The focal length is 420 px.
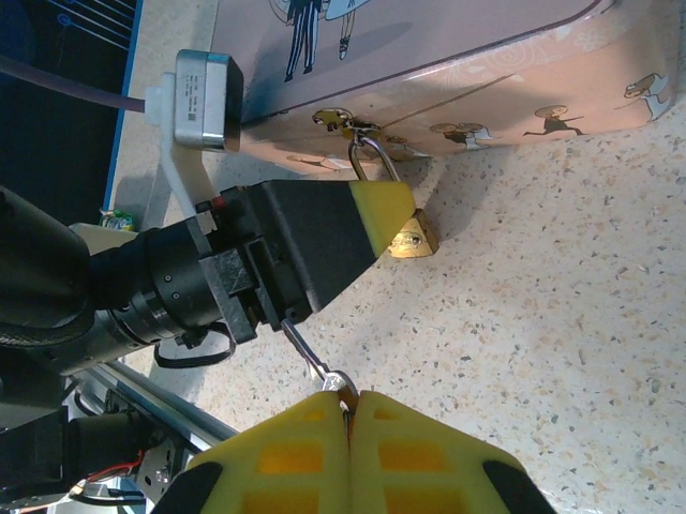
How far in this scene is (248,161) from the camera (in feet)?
1.269

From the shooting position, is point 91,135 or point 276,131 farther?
point 91,135

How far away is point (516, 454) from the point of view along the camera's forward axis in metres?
0.192

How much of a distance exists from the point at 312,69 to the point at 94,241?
0.392 metres

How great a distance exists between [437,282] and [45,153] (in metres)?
0.701

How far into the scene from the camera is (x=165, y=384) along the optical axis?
0.441m

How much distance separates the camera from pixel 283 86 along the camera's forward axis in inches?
8.40

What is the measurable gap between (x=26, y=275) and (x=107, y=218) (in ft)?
1.590

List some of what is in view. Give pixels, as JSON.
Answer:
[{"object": "key", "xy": [302, 345]}]

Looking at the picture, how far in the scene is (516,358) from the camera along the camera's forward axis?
19.8cm

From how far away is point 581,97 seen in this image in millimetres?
156

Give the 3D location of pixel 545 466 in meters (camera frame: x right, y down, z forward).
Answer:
(0.088, 0.091, 0.183)

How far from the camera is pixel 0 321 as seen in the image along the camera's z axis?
156 millimetres

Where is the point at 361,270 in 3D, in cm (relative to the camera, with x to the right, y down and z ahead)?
(0.7, 0.4, 18.1)

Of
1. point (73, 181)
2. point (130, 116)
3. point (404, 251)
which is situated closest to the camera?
point (404, 251)

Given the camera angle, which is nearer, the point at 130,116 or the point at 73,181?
the point at 130,116

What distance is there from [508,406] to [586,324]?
52 millimetres

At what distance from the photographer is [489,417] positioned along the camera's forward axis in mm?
203
